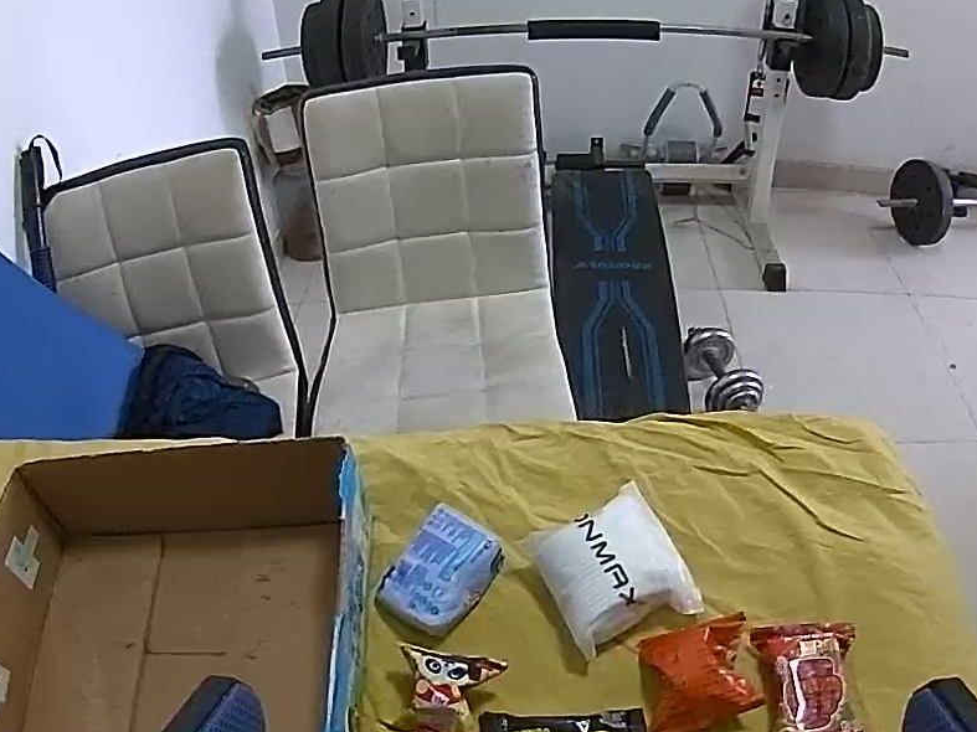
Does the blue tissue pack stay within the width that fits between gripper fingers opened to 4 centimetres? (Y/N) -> N
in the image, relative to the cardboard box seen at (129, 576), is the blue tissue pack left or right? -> Right
